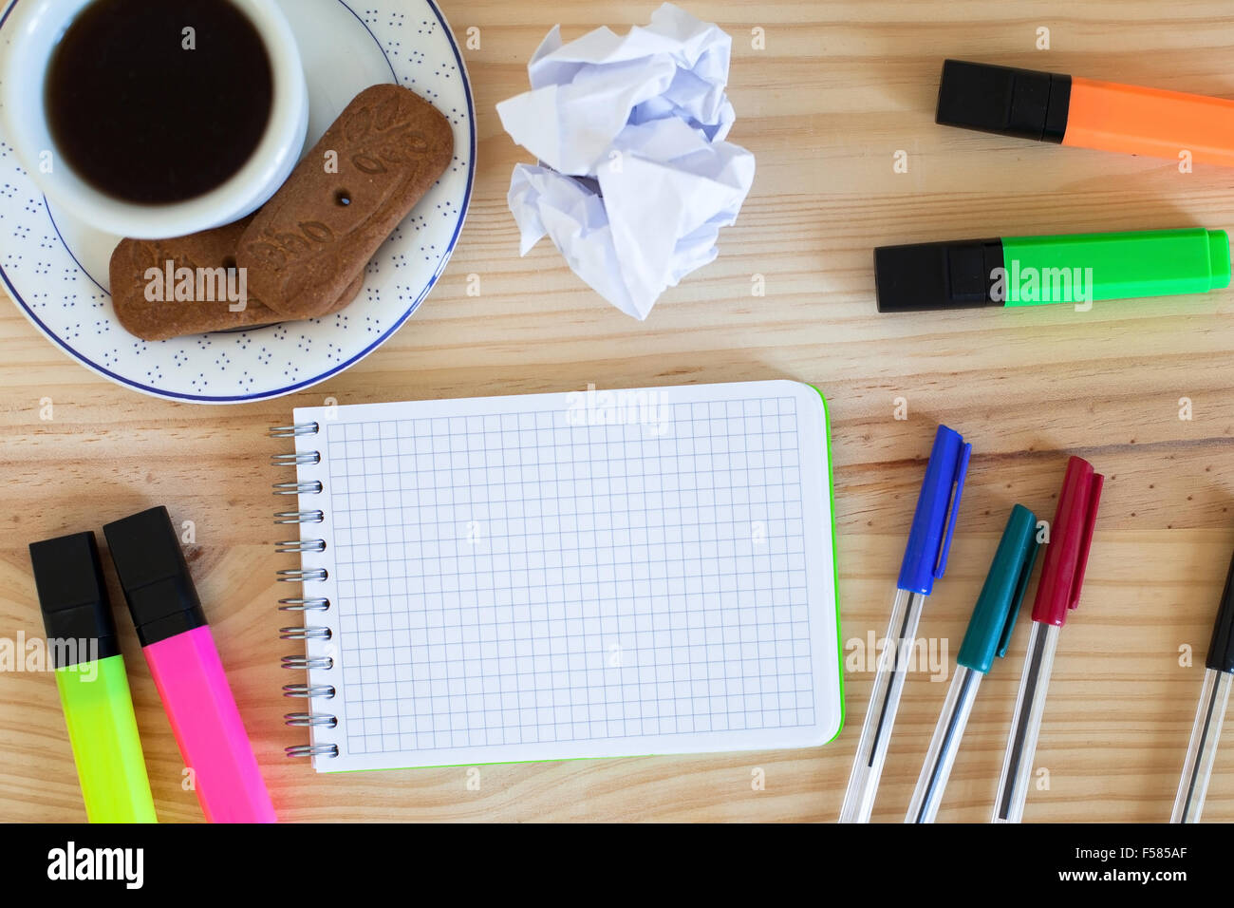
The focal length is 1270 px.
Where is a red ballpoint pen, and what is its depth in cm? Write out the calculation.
Pixel: (1049, 625)
Edges: (1004, 821), (1086, 463)
Size in the image = √((1086 - 1004)² + (821 - 463)²) = 367 px
True size ≈ 10.6 cm
Depth = focal length × true size / size in the image = 1270 × 10.6 / 367 = 36.7 cm
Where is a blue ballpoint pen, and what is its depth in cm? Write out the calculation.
Pixel: (907, 614)
Edges: (851, 822), (955, 432)
Size in the image = √((955 - 851)² + (822 - 432)²) = 404 px
True size ≈ 11.6 cm
Depth = focal length × true size / size in the image = 1270 × 11.6 / 404 = 36.5 cm
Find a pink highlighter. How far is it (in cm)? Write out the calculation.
Pixel: (186, 669)
Edges: (132, 516), (243, 822)
Size in the image = √((243 - 132)² + (822 - 516)²) = 326 px
True size ≈ 9.2 cm
Depth = focal length × true size / size in the image = 1270 × 9.2 / 326 = 35.8 cm
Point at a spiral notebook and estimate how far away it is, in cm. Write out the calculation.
Pixel: (563, 574)
Edges: (282, 603), (830, 563)
Size in the image = √((830 - 282)² + (603 - 563)²) = 549 px
True size ≈ 16.0 cm
Depth = focal length × true size / size in the image = 1270 × 16.0 / 549 = 37.0 cm
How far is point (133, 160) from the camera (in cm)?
32.4
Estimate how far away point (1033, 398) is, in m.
0.373
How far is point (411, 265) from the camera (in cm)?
34.7
